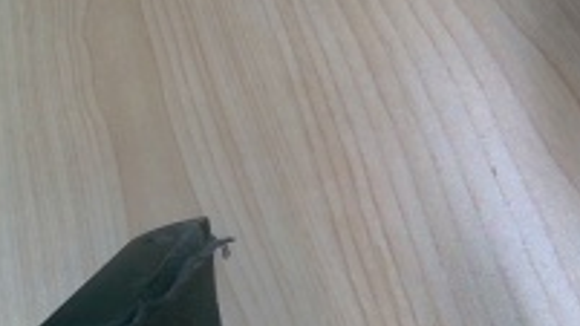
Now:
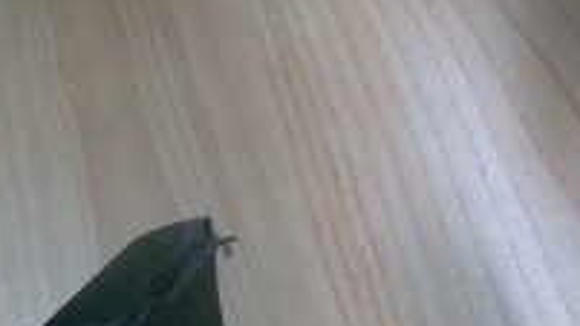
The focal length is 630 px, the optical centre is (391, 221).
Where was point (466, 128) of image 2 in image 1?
[477, 131]
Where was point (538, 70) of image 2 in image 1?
[546, 74]
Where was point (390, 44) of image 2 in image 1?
[404, 54]
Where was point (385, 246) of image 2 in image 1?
[400, 245]
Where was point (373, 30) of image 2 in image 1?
[387, 41]
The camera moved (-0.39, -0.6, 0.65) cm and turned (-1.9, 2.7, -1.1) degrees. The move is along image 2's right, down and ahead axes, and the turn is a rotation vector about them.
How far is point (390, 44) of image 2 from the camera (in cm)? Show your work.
Match in image 1: (404, 54)
Lens distortion: small
Corrected for the turn = (404, 54) rotated by (1.9, -2.7, 1.1) degrees = (378, 31)
Disparity in y = 31 - 44 = -13 px
Pixels from centre = 31 - 221 = -190 px
Depth = (focal length * move down - pixels from centre * move ahead) / disparity = (630 * (-0.6) - (-190) * 0.65) / (-13) = (-378 - (-123.5)) / (-13) = -254.5 / (-13) = 19.6 cm
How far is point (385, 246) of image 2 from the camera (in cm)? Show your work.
Match in image 1: (400, 245)
Lens distortion: small
Corrected for the turn = (400, 245) rotated by (1.9, -2.7, 1.1) degrees = (370, 224)
Disparity in y = 224 - 246 = -22 px
Pixels from centre = 224 - 221 = 3 px
Depth = (focal length * move down - pixels from centre * move ahead) / disparity = (630 * (-0.6) - 3 * 0.65) / (-22) = (-378 - 1.95) / (-22) = -379.95 / (-22) = 17.3 cm
